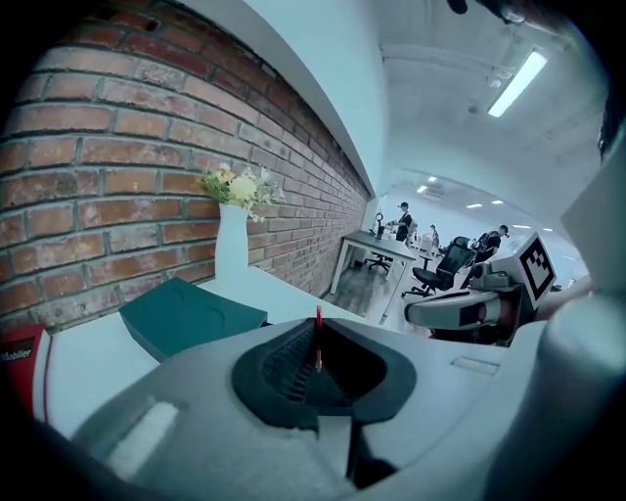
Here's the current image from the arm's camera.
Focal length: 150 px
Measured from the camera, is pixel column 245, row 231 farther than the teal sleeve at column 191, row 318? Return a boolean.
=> true
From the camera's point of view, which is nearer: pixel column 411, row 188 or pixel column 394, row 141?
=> pixel column 394, row 141
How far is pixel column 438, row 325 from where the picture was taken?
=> 0.115 meters
